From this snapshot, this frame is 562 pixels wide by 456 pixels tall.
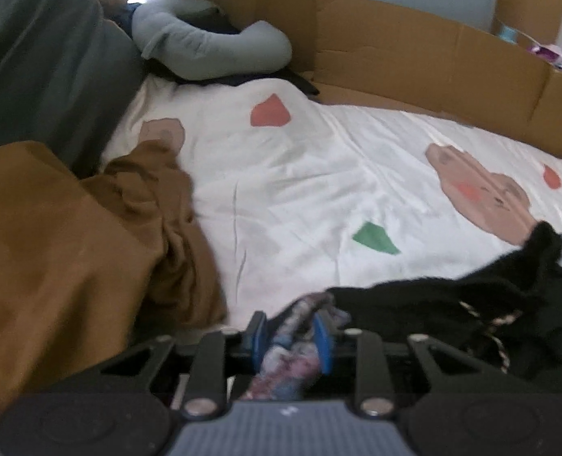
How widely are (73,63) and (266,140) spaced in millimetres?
287

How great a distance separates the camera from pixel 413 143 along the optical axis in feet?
1.42

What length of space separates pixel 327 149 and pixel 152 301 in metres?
0.31

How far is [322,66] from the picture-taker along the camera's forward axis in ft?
1.94

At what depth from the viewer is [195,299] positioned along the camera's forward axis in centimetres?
23.9

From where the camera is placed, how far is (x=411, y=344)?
82mm

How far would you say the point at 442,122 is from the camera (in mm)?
480

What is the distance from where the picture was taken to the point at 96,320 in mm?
159

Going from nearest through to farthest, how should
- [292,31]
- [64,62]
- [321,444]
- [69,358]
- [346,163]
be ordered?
[321,444], [69,358], [64,62], [346,163], [292,31]

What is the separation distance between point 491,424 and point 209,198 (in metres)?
0.34

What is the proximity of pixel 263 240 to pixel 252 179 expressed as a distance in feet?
0.29

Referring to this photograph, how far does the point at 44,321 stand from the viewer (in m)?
0.14

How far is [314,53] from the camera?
61.0cm

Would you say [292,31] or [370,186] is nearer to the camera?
[370,186]

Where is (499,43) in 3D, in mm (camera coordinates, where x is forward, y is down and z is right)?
(368, -357, 403)

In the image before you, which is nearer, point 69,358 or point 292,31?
point 69,358

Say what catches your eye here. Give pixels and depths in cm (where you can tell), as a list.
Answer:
- brown garment (68, 245): 19.3 cm
- cardboard wall (454, 70): 45.6 cm
- dark green blanket (40, 62)
- grey curved pillow (210, 46): 39.3 cm

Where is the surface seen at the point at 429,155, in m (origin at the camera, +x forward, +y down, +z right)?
(0.417, -0.116, 0.229)
